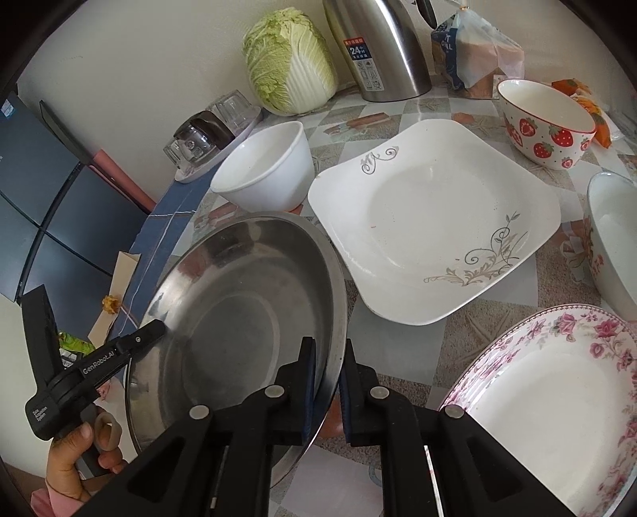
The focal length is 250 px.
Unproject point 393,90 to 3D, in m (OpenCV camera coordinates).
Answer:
(0.105, -0.283, 0.272)

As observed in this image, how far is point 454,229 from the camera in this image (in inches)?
6.23

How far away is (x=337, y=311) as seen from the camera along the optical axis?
0.11 m

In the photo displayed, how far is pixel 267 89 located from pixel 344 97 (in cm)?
14.6

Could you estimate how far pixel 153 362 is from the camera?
19.3 cm

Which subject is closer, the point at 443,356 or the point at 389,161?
the point at 443,356

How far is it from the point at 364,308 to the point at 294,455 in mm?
109

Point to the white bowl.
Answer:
(264, 170)

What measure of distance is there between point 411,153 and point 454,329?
16.4 centimetres

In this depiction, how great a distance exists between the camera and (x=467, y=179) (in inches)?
6.66

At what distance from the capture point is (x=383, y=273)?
6.36 inches

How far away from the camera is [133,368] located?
0.572 feet

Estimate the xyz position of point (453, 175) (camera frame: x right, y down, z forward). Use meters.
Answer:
(0.113, -0.091, 0.177)

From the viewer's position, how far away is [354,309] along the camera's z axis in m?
0.17

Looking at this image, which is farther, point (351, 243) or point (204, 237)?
point (204, 237)

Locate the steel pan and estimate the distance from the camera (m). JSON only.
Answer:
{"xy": [239, 310], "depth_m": 0.191}

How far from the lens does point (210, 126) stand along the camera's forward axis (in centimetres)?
37.3

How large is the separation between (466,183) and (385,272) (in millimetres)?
109

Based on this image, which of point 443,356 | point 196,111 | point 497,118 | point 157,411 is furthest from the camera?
point 196,111
